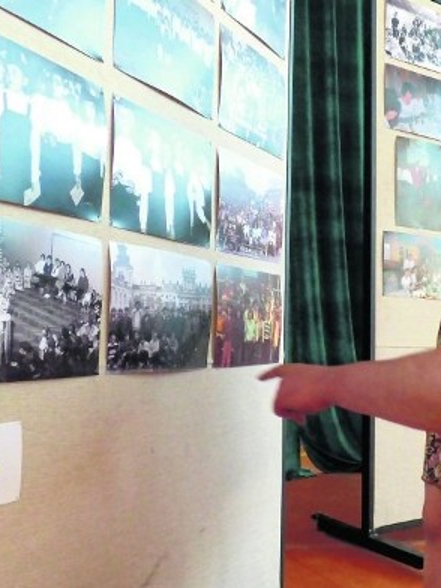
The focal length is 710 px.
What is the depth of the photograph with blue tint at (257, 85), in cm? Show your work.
Opposite edges: (222, 28), (282, 157)
Real size ≈ 24.7 cm
Apparent size = √((282 - 222)² + (157 - 28)²) = 142 px
Depth = focal length × real size / apparent size = 710 × 24.7 / 142 = 123.5 cm
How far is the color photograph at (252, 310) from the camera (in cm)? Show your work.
Opposite edges: (240, 267), (240, 366)
Real size ≈ 17.0 cm
Apparent size = 366 - 267 = 99 px
Depth = focal length × real size / apparent size = 710 × 17.0 / 99 = 121.9 cm
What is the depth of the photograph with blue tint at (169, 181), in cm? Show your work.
Opposite edges: (116, 98), (207, 246)
Real size ≈ 23.9 cm
Apparent size = √((207 - 116)² + (246 - 98)²) = 174 px
Depth = focal length × real size / apparent size = 710 × 23.9 / 174 = 97.5 cm
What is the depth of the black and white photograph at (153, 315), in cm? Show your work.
Opposite edges: (154, 248), (154, 371)
Real size ≈ 17.1 cm
Apparent size = 371 - 248 = 123 px
Depth = focal length × real size / apparent size = 710 × 17.1 / 123 = 98.7 cm
